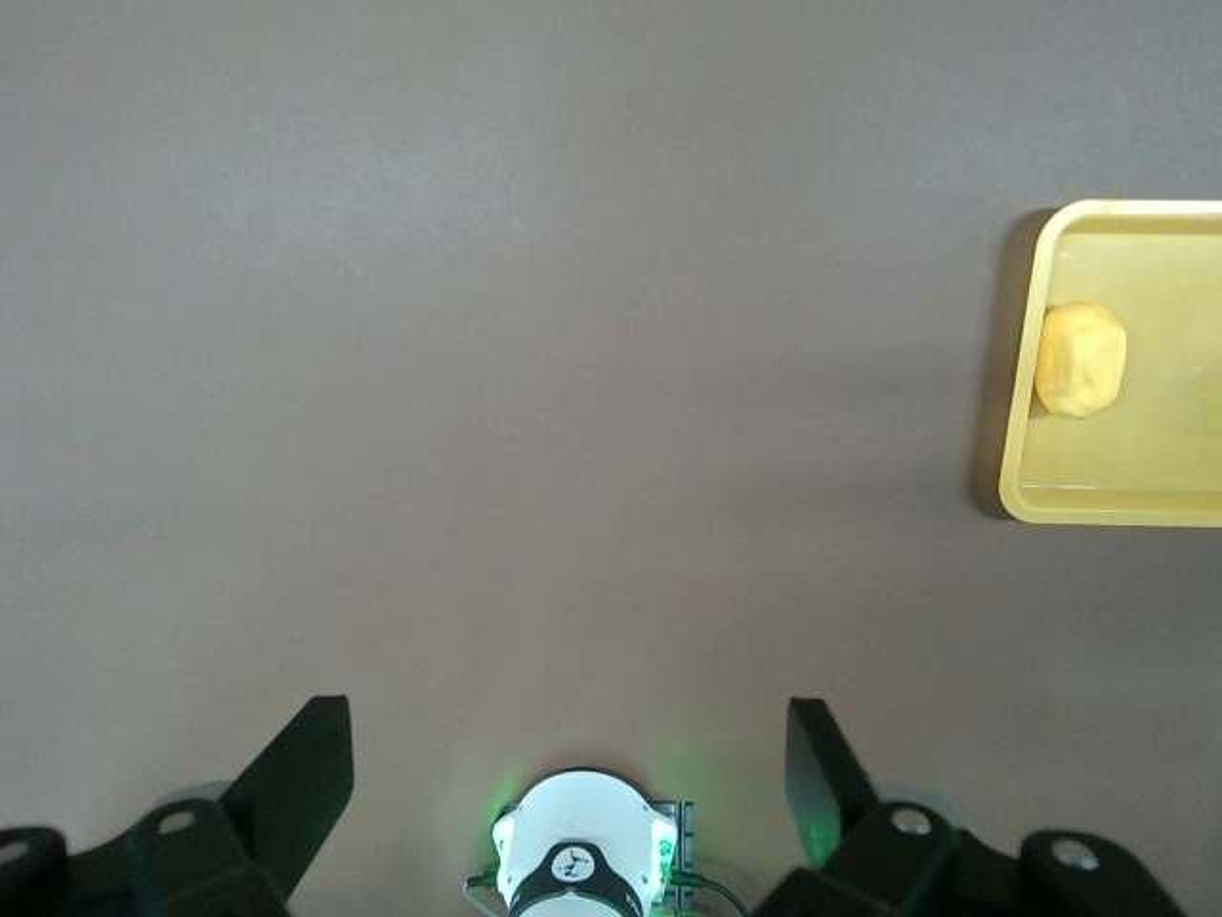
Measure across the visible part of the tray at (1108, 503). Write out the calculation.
Physical size ≈ 26.5 cm
Edges: (1107, 199), (1107, 524)
Apparent size = 524 − 199 = 325 px
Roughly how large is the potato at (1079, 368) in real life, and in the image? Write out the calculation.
Physical size ≈ 9.2 cm
Edges: (1072, 418), (1089, 302)
Apparent size = √((1089 − 1072)² + (418 − 302)²) = 117 px
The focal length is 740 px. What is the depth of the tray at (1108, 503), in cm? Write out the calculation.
Distance from the camera = focal length × physical size ÷ apparent size = 740 × 26.5 ÷ 325 = 60.3 cm
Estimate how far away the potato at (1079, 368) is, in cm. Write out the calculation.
Distance from the camera = focal length × physical size ÷ apparent size = 740 × 9.2 ÷ 117 = 58.2 cm
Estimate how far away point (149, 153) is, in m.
0.60
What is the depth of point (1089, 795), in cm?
71.0
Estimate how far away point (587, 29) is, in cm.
56.8
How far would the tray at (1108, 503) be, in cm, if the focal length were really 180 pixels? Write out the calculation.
Distance from the camera = focal length × physical size ÷ apparent size = 180 × 26.5 ÷ 325 = 14.7 cm
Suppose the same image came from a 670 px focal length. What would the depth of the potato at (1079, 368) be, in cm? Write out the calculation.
Distance from the camera = focal length × physical size ÷ apparent size = 670 × 9.2 ÷ 117 = 52.7 cm
